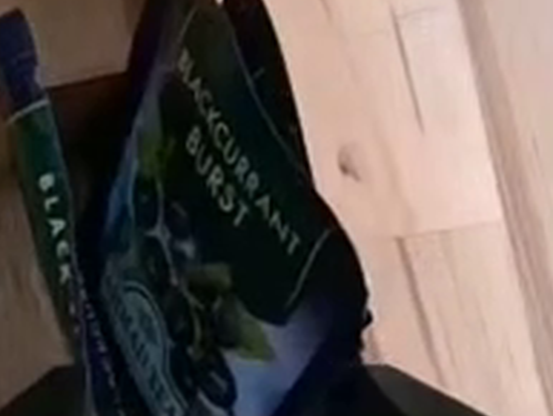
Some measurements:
Of the point at x=365, y=116 and the point at x=41, y=400, the one in front from the camera's view is the point at x=41, y=400.
The camera is separated from the point at x=534, y=288 by 0.217 m.
Between the point at x=468, y=414 and the point at x=537, y=27, the lens is nearest to the point at x=468, y=414.
The actual distance between the point at x=365, y=116 and the point at x=15, y=199 is close to 0.080 m.
A string stretched from the point at x=534, y=288 to the point at x=41, y=400 would measure 0.150 m.
The picture puts the point at x=462, y=288 at a depth of 0.213 m.
